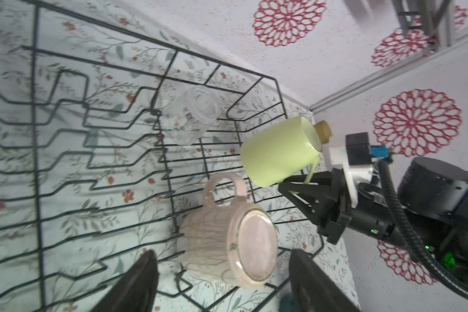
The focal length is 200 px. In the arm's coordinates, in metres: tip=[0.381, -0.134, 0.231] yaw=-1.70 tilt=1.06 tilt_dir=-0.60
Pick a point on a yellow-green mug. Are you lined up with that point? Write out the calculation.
Yellow-green mug: at (284, 148)
Where the gripper would land, going straight down: (113, 251)
Offset right in the picture ≈ 0.164 m
Offset up in the picture ≈ 0.125 m
Picture right, in the arm's axes = (cos(yaw), sin(yaw)) = (cos(-1.70), sin(-1.70)) = (-0.129, -0.992)
Picture up, in the arm's axes = (-sin(yaw), cos(yaw)) = (0.992, -0.129)
Move = offset right · picture right + offset up · picture up = 0.164 · (-0.129, -0.992) + 0.125 · (0.992, -0.129) = (0.103, -0.179) m
Goal = tip + move = (0.381, -0.134) + (0.103, -0.179) = (0.484, -0.313) m
Length of the move = √(0.103² + (-0.179)²) = 0.207 m
Lined up (within 0.02 m)? 0.207 ≥ 0.02, so no
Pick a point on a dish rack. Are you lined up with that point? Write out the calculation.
Dish rack: at (33, 153)
Where the gripper would land, going straight down: (113, 251)
Offset right in the picture ≈ -0.107 m
Offset up in the picture ≈ 0.100 m
Picture right, in the arm's axes = (cos(yaw), sin(yaw)) = (cos(-1.70), sin(-1.70)) = (-0.129, -0.992)
Picture up, in the arm's axes = (-sin(yaw), cos(yaw)) = (0.992, -0.129)
Move = offset right · picture right + offset up · picture up = -0.107 · (-0.129, -0.992) + 0.100 · (0.992, -0.129) = (0.113, 0.093) m
Goal = tip + move = (0.381, -0.134) + (0.113, 0.093) = (0.494, -0.041) m
Length of the move = √(0.113² + 0.093²) = 0.146 m
Lined up (within 0.02 m)? 0.146 ≥ 0.02, so no
